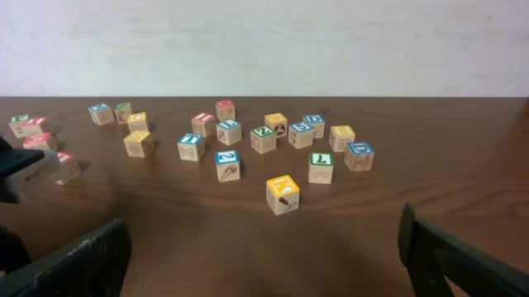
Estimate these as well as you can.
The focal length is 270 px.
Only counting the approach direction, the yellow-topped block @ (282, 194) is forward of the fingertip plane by 18 cm.
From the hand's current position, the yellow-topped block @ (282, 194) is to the right.
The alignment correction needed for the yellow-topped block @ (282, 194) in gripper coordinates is 2 cm right and 10 cm down.
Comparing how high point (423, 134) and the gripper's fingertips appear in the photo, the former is higher.
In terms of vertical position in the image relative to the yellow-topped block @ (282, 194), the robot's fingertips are further down.
